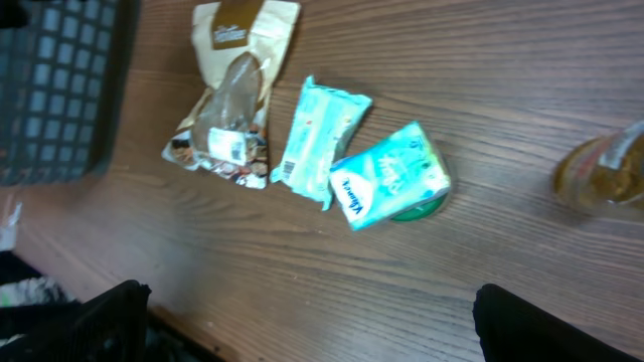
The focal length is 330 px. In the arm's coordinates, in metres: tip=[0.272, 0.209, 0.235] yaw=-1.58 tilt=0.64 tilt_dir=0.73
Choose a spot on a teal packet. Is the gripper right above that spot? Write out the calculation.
Teal packet: pixel (329, 111)
Going straight down, the gripper lands at: (433, 223)
Error right in the image: about -0.098 m
Error up in the image: about 0.112 m
Image right, in the arm's axes = (cos(yaw), sin(yaw)) = (cos(-1.58), sin(-1.58)) = (-0.009, -1.000)
Image up, in the arm's axes = (-sin(yaw), cos(yaw)) = (1.000, -0.009)
Move = error right * image right + error up * image up = -0.098 * (-0.009, -1.000) + 0.112 * (1.000, -0.009) = (0.113, 0.097) m
New position = tip + move = (0.272, 0.209) + (0.113, 0.097) = (0.385, 0.306) m
Length of the move = sqrt(0.113^2 + 0.097^2) = 0.149 m
Lined up (within 0.02 m)? 0.149 >= 0.02, so no
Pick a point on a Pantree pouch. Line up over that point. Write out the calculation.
Pantree pouch: pixel (243, 28)
Going straight down, the gripper lands at: (433, 223)
Error right in the image: about -0.204 m
Error up in the image: about 0.217 m
Image right, in the arm's axes = (cos(yaw), sin(yaw)) = (cos(-1.58), sin(-1.58)) = (-0.009, -1.000)
Image up, in the arm's axes = (-sin(yaw), cos(yaw)) = (1.000, -0.009)
Move = error right * image right + error up * image up = -0.204 * (-0.009, -1.000) + 0.217 * (1.000, -0.009) = (0.219, 0.202) m
New position = tip + move = (0.272, 0.209) + (0.219, 0.202) = (0.491, 0.411) m
Length of the move = sqrt(0.219^2 + 0.202^2) = 0.298 m
Already lined up (within 0.02 m)? 0.298 >= 0.02, so no
